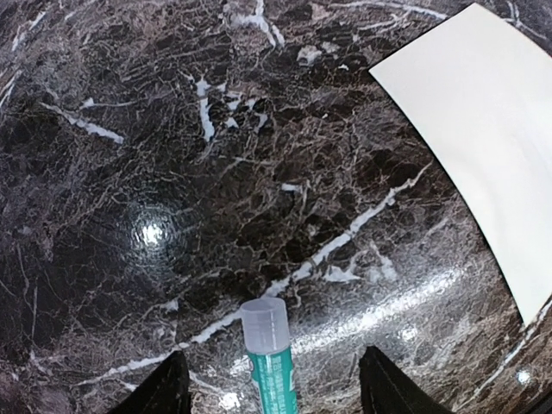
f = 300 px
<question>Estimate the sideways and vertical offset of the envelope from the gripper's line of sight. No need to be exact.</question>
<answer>Right 14 centimeters; up 10 centimeters</answer>
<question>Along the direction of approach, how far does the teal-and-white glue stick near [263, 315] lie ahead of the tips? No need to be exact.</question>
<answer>4 centimeters</answer>
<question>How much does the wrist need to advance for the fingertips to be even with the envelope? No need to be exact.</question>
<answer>12 centimeters</answer>
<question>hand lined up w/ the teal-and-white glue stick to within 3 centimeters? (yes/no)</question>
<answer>Yes</answer>
